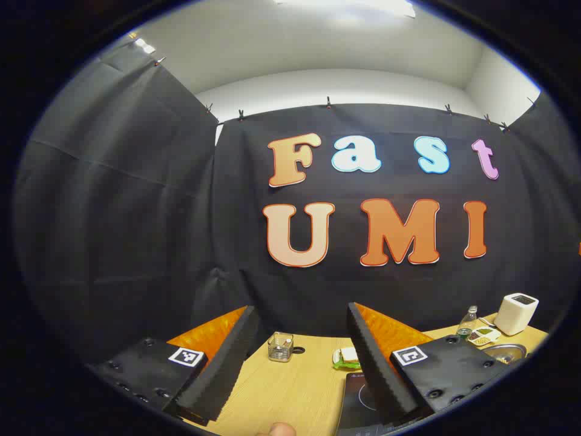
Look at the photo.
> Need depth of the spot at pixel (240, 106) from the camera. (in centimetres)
Approximately 131.1 centimetres.
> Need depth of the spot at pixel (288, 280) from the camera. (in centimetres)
Approximately 83.1 centimetres.
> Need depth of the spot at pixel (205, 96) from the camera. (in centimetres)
Approximately 156.1 centimetres.
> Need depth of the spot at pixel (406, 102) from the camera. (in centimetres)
Approximately 91.2 centimetres.
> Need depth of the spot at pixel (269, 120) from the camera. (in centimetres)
Approximately 106.0 centimetres.
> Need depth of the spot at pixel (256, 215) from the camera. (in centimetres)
Approximately 93.9 centimetres.
